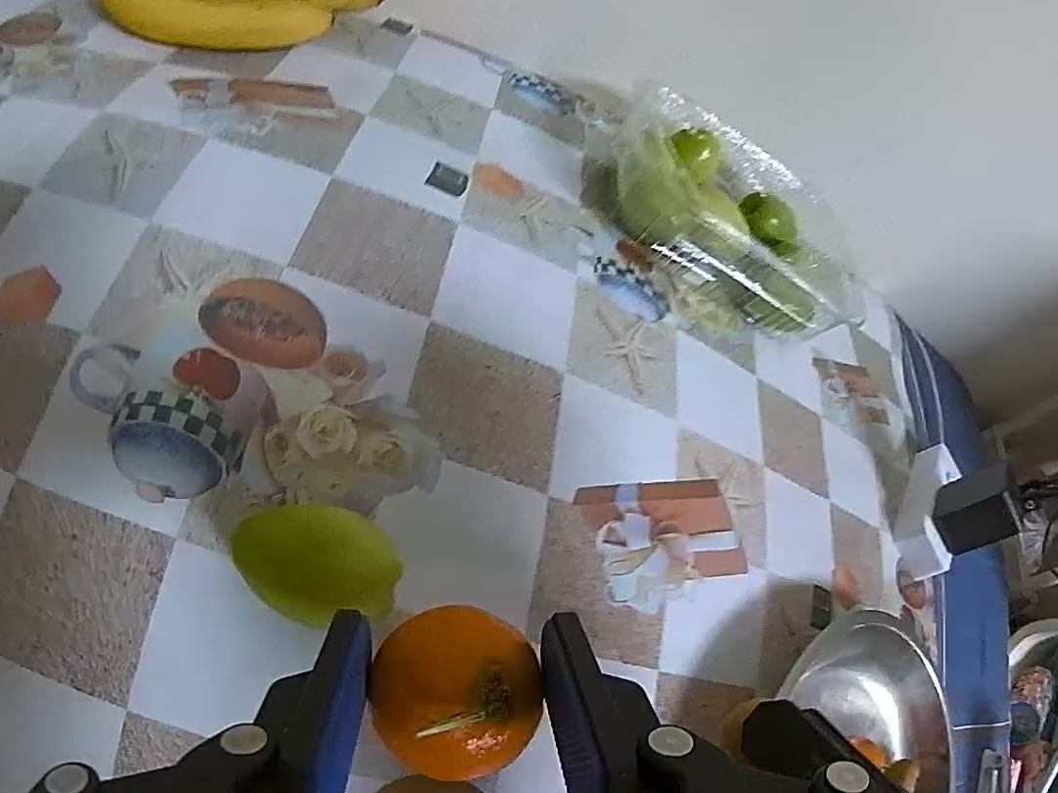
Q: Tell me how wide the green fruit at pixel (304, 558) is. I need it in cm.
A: 5.1 cm
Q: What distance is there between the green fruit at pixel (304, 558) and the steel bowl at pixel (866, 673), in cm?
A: 31.6 cm
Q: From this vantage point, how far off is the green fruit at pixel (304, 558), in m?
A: 0.170 m
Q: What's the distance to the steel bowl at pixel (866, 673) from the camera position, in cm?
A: 27.3 cm
